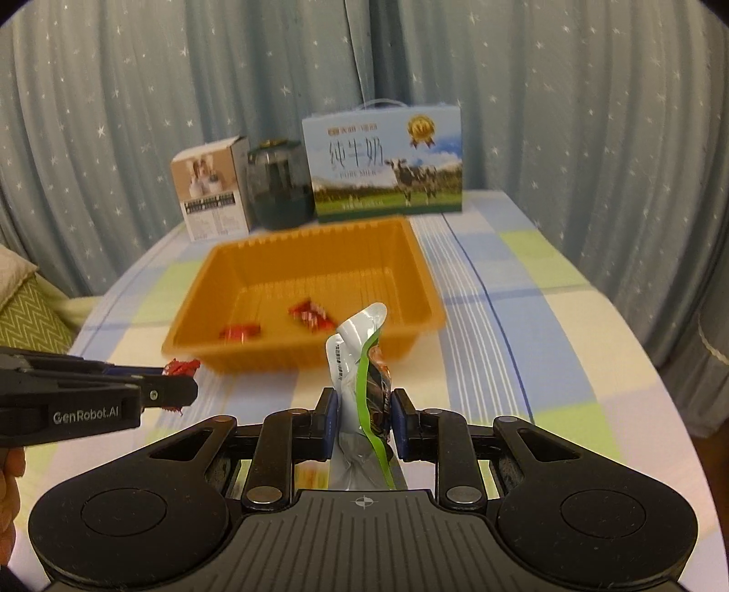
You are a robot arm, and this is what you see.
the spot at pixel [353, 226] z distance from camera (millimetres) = 434
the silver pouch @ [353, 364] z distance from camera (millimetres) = 137
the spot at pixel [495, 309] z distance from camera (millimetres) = 385
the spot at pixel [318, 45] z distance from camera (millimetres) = 529
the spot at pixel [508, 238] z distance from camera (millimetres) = 515
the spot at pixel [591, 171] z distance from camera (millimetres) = 747
